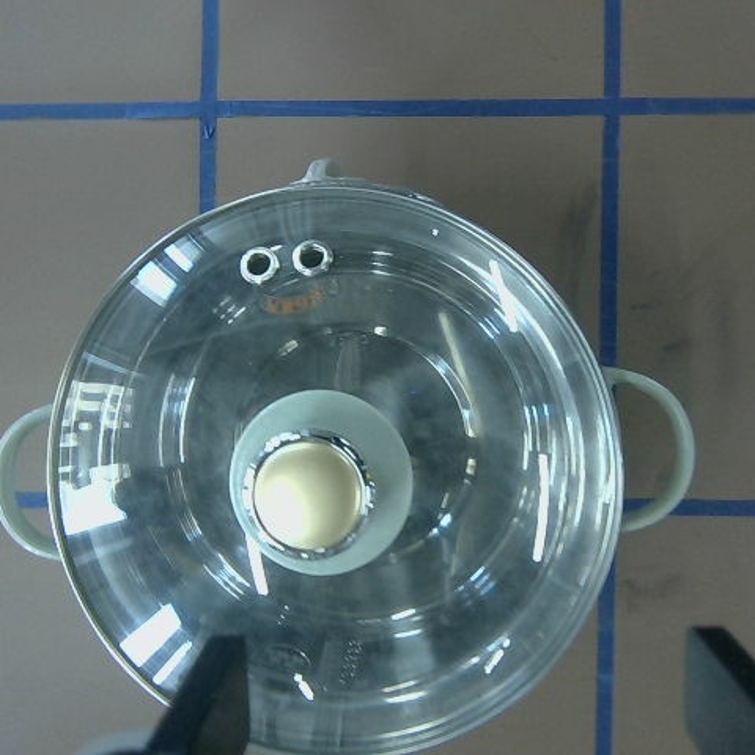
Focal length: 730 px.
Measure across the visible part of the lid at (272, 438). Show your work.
Physical size ≈ 24.1 cm
Edge pixels: (79, 341), (594, 599)
Size in the image = √((594 - 79)² + (599 - 341)²) = 576 px
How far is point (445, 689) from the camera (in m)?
0.314
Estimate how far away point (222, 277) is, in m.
0.327
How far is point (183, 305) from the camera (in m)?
0.329
